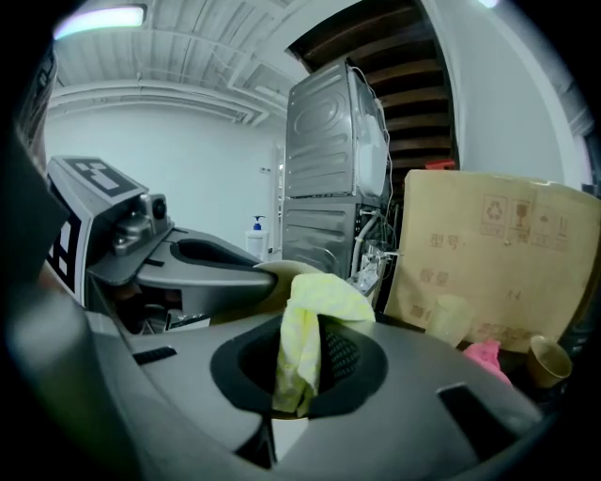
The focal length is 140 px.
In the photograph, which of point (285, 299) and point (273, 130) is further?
point (273, 130)

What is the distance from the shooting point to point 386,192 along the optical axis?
0.782 meters

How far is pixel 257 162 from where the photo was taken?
6.858 ft

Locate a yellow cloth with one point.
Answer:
(305,329)

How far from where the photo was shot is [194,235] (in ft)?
0.394

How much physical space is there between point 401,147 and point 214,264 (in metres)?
2.005

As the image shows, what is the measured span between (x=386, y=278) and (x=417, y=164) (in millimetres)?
1461

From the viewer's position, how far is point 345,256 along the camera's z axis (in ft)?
2.051

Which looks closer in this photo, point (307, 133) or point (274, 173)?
point (307, 133)

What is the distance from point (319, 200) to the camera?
68.3cm

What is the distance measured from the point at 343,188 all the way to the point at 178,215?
6.487ft

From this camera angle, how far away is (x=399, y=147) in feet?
4.240

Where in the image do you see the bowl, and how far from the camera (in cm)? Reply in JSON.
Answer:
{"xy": [290, 269], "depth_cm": 11.6}

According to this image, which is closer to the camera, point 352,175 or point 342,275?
point 352,175

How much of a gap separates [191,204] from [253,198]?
3.029ft

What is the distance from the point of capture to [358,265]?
600mm

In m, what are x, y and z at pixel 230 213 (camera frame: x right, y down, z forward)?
(-1.054, -0.359, 1.956)

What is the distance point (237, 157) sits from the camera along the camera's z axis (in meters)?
1.858

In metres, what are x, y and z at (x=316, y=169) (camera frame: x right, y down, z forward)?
(0.077, -0.343, 0.668)
